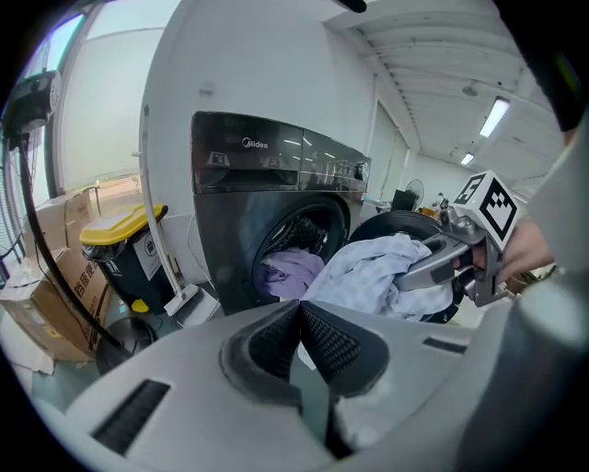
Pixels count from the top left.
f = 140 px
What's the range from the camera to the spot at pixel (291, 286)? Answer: around 44.1 cm
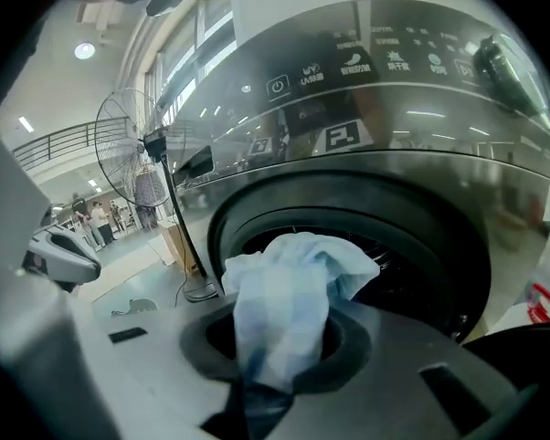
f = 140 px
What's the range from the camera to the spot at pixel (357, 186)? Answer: around 8.6 cm
